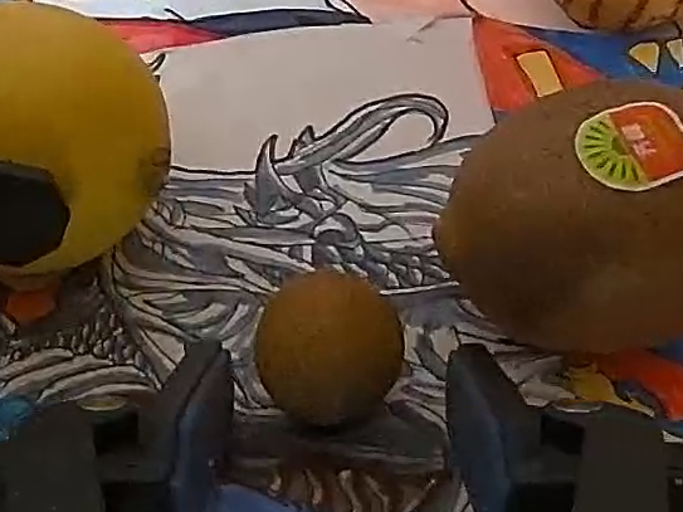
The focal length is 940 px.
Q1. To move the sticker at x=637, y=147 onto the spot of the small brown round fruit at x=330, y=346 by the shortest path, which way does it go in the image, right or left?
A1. left

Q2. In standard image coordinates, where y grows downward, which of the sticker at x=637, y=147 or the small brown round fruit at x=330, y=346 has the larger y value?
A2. the small brown round fruit

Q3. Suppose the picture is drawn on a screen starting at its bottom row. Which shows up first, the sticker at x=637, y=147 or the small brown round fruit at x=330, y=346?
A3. the small brown round fruit

